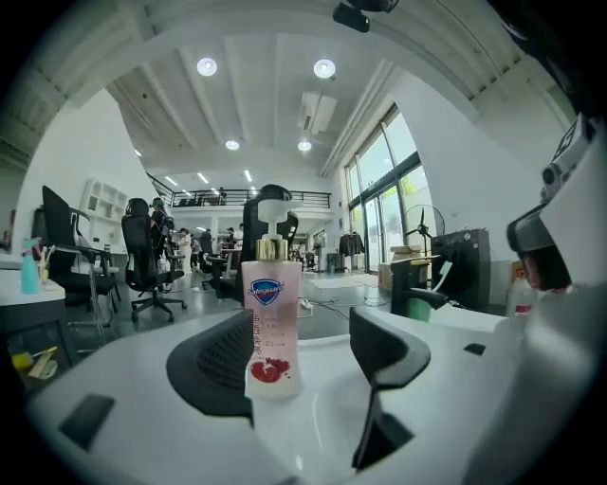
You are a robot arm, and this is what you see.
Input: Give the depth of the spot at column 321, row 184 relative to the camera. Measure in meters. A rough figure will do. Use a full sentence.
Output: The camera sees the spot at column 321, row 184 at a depth of 6.86 meters.
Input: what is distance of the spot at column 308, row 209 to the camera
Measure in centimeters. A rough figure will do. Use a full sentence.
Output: Relative to the camera, the spot at column 308, row 209 sits at a depth of 653 centimeters.
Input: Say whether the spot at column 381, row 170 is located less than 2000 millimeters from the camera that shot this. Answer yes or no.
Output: No.
